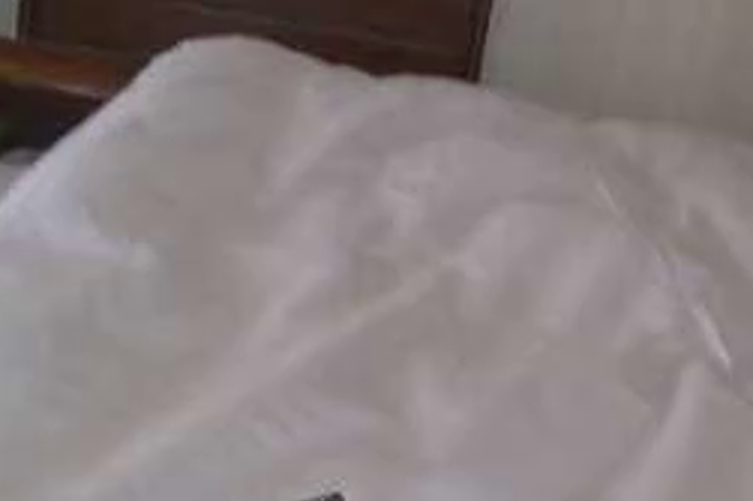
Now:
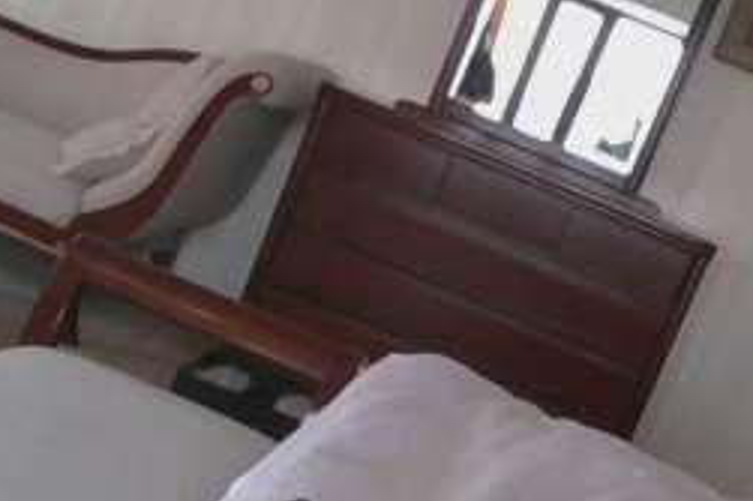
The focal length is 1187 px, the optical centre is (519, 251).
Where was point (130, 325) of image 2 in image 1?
out of view
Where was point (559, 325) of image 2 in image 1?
[369, 19]
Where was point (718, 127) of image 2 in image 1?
out of view
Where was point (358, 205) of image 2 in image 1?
out of view
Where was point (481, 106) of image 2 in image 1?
out of view
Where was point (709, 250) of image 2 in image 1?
out of view
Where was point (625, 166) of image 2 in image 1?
out of view
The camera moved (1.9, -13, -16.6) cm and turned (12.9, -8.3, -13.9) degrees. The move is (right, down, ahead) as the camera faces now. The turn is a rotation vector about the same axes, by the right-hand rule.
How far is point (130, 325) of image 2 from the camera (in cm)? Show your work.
Match in image 1: out of view, so can't triangulate
Depth ≈ 339.6 cm
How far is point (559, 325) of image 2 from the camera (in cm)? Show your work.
Match in image 1: (369, 19)
Lens distortion: small
Corrected for the turn = (369, 19) rotated by (-12.9, 8.3, 13.9) degrees = (569, 280)
Parallax in y = 280 - 325 = -45 px
Pixels from centre = 280 - 251 = 29 px
Depth = (focal length * move down - pixels from centre * move ahead) / parallax = (1187 * (-13) - 29 * (-16.6)) / (-45) = (-15431 - (-481.4)) / (-45) = -14949.6 / (-45) = 332.2 cm
